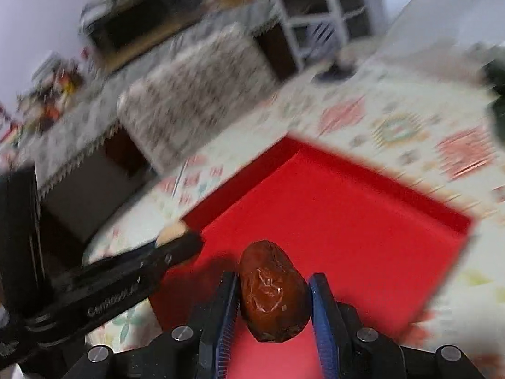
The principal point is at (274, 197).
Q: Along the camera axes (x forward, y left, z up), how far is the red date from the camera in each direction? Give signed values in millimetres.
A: (101, -1, -33)
